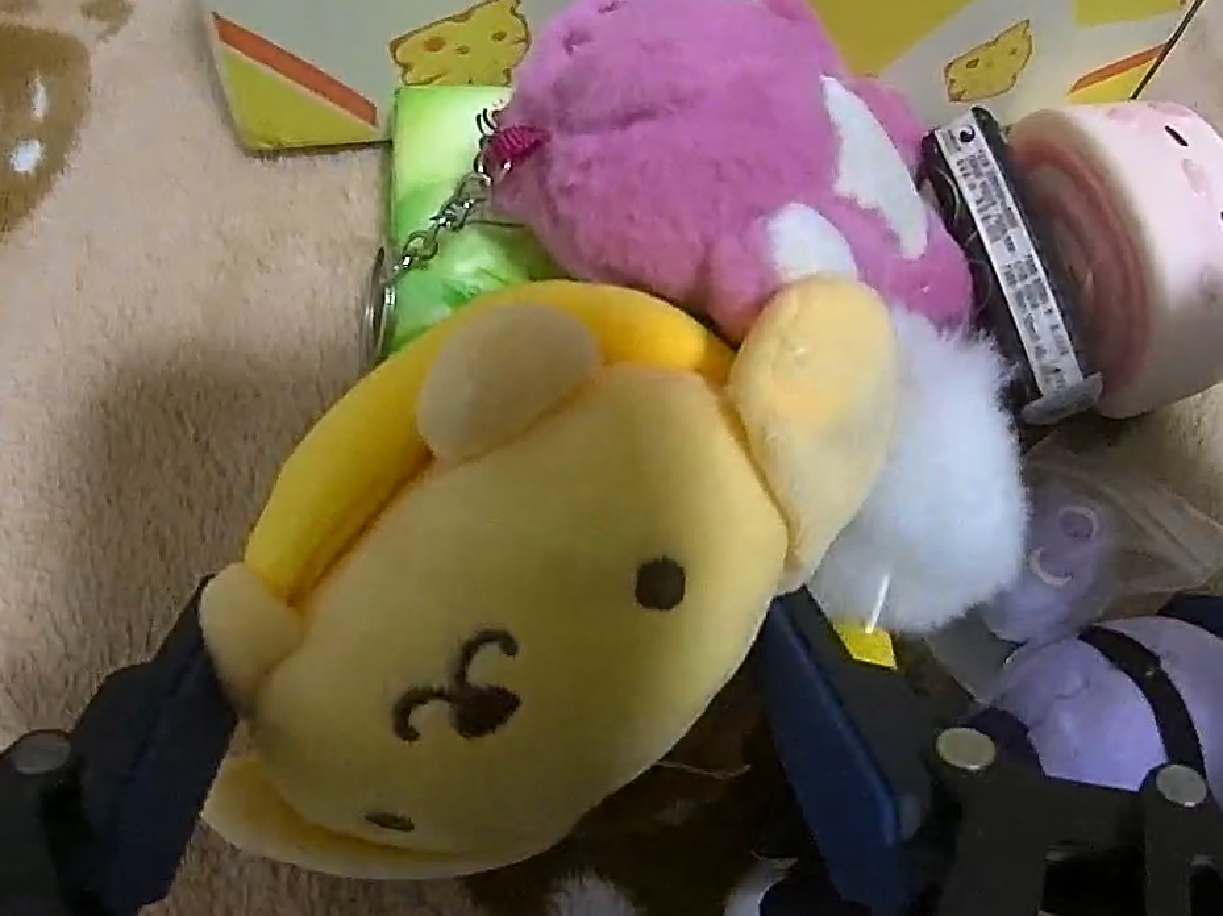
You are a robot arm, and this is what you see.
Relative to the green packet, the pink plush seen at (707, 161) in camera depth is closer.
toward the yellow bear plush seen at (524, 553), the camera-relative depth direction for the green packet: closer
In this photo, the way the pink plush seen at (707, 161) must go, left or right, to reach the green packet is left.
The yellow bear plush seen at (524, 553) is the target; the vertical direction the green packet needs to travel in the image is down.
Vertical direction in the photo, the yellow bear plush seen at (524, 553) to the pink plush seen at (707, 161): up.
